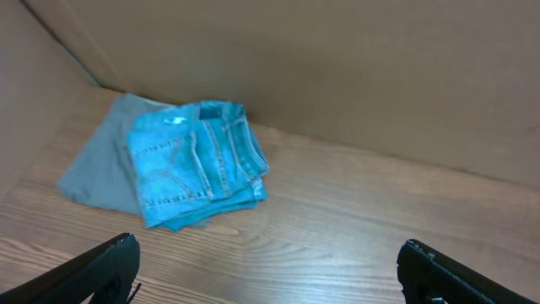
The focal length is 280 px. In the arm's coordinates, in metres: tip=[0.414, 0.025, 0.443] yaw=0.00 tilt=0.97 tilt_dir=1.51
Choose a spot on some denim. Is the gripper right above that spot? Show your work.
Denim: at (201, 165)
Spot straight below the gripper: (248, 295)
Gap right in the picture ≈ -0.098 m
Gap up in the picture ≈ 0.207 m
Picture right, in the arm's axes = (cos(yaw), sin(yaw)) = (cos(0.00), sin(0.00)) = (1.000, 0.000)
Picture up, in the arm's axes = (-sin(yaw), cos(yaw)) = (0.000, 1.000)
Move = gap right × picture right + gap up × picture up = -0.098 × (1.000, 0.000) + 0.207 × (0.000, 1.000) = (-0.098, 0.207) m
Target = tip + move = (0.414, 0.025) + (-0.098, 0.207) = (0.316, 0.232) m
Length of the move = √((-0.098)² + 0.207²) = 0.229 m
Lined up (within 0.02 m)? 0.229 ≥ 0.02, so no
